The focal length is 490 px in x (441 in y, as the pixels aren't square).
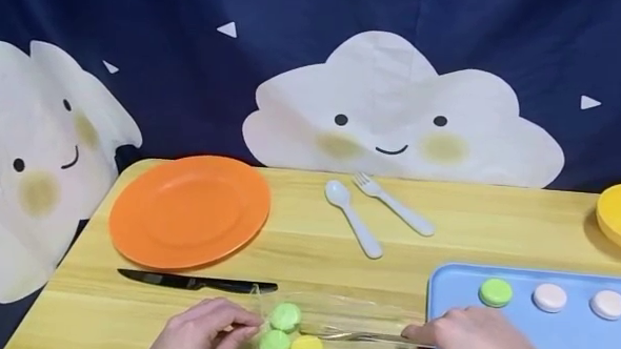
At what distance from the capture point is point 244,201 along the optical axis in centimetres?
70.8

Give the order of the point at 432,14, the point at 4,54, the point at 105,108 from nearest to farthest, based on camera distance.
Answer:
the point at 432,14
the point at 4,54
the point at 105,108

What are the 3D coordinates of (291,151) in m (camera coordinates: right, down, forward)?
(-0.028, -0.038, 0.750)

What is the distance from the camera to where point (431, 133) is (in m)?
0.662

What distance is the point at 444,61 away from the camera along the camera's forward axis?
0.572 metres

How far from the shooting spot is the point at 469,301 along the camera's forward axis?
1.863 feet

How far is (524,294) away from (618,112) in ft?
0.902

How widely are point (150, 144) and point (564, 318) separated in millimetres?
660

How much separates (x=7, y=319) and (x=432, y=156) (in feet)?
1.889

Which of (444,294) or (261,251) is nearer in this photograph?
(444,294)

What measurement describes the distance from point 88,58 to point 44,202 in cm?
22.6

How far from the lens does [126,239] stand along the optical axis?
683 millimetres

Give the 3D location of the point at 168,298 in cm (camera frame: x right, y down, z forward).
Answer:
(-17.8, 17.5, 63.2)

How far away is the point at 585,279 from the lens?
0.566 meters

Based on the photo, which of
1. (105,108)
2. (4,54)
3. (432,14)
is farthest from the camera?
(105,108)

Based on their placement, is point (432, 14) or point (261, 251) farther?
point (261, 251)

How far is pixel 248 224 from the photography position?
2.237 ft

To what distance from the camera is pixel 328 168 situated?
755 mm

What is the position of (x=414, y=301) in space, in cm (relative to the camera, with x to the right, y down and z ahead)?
(12.6, 17.1, 57.7)

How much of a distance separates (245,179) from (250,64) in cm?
19.2

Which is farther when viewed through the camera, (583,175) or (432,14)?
(583,175)

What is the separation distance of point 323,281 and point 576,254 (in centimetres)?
32.7

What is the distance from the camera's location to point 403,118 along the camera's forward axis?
0.657 m
